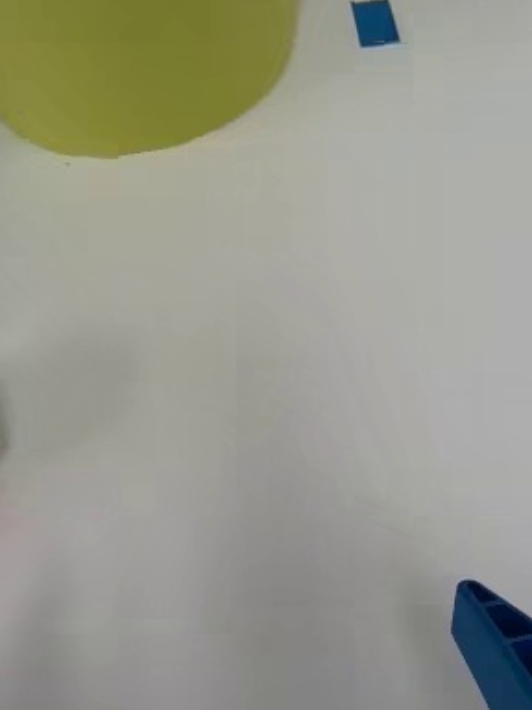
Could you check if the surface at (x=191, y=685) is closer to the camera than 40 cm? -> yes
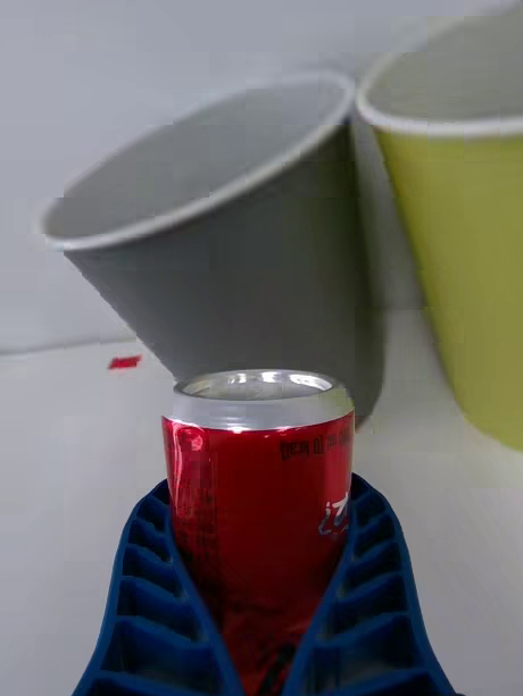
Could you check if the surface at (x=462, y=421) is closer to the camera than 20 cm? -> no
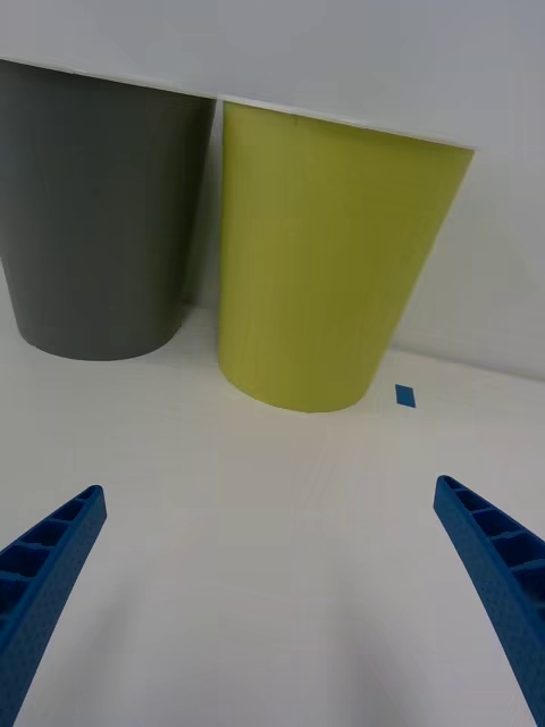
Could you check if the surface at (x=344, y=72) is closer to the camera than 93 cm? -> yes
